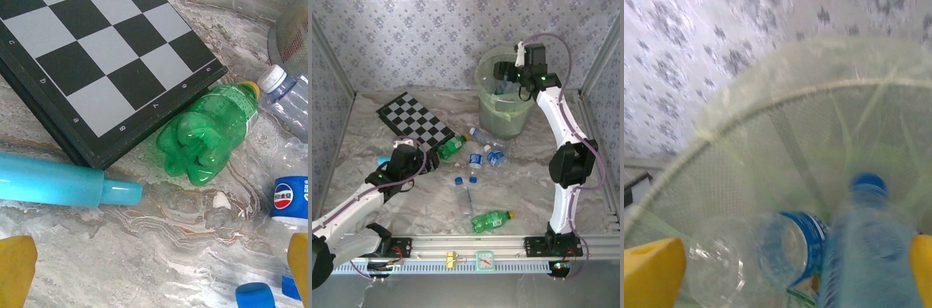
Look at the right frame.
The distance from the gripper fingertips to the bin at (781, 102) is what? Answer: About 104 millimeters
